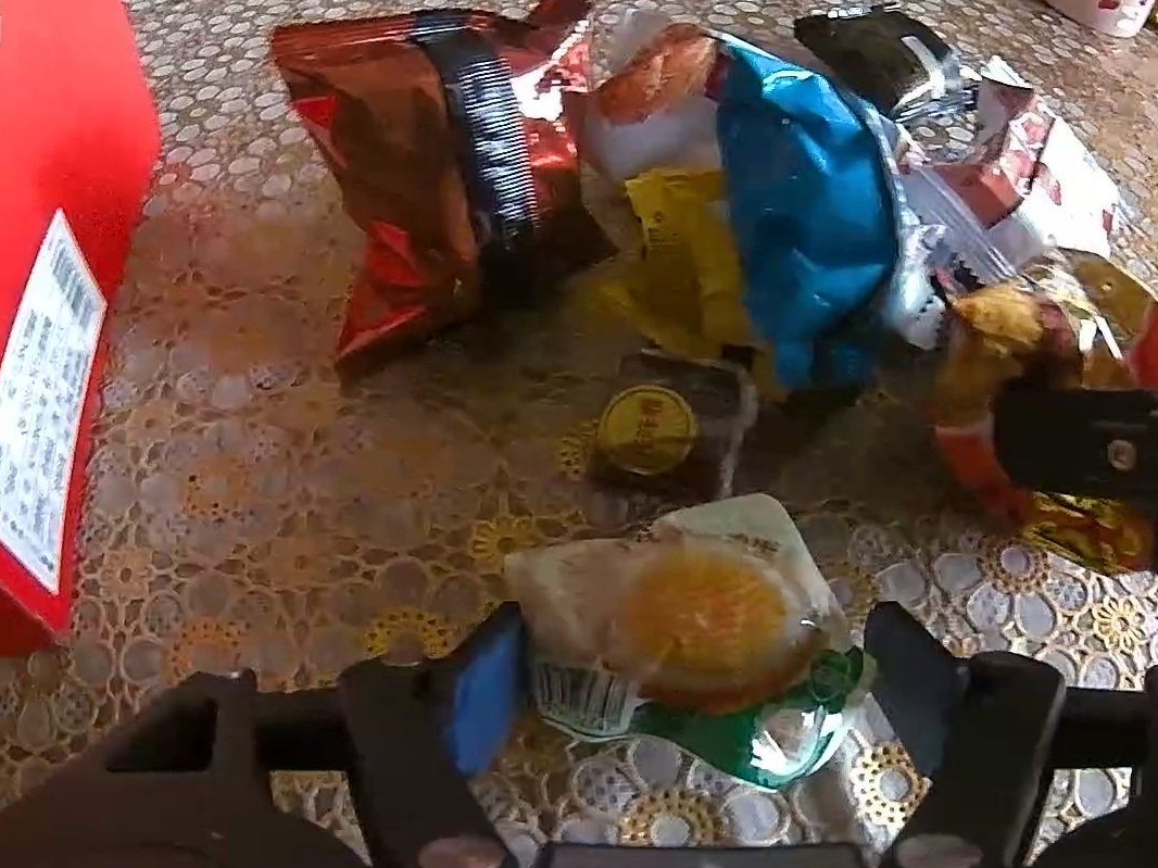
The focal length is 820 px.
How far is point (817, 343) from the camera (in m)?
0.17
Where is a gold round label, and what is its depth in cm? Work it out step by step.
Pixel: (645, 428)
Edges: (604, 412), (691, 447)
Apparent size = √((691 - 604)² + (447 - 412)²) = 94 px
Physical size ≈ 2.0 cm
Depth = focal length × physical size / apparent size = 820 × 2.0 / 94 = 17.4 cm
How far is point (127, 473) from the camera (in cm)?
17.2
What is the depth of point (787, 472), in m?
0.20
